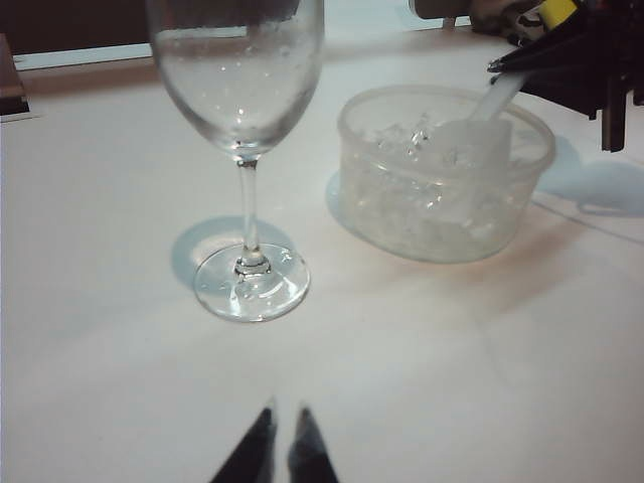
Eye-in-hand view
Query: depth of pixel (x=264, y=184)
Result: 0.391 meters.
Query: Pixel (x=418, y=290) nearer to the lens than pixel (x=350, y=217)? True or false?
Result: True.
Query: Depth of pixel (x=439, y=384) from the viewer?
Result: 0.242 meters.
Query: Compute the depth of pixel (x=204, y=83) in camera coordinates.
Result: 0.198 meters.
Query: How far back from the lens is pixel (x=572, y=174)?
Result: 0.438 meters.
